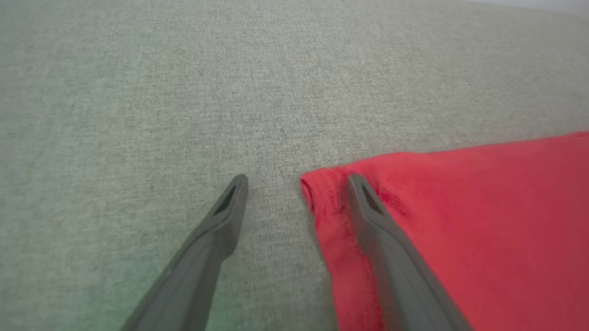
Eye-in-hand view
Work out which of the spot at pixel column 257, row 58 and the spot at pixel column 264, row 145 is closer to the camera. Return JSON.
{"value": "spot at pixel column 264, row 145"}
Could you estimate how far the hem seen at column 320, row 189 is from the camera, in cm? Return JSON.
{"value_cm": 10.0}
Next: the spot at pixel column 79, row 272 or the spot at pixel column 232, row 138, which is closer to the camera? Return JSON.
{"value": "spot at pixel column 79, row 272"}
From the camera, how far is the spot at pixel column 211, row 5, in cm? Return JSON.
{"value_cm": 16.5}
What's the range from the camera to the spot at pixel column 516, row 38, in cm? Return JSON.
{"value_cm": 20.2}
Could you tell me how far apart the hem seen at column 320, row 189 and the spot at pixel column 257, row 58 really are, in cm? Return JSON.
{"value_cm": 8.5}
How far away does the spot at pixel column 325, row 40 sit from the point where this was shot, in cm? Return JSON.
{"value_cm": 15.5}
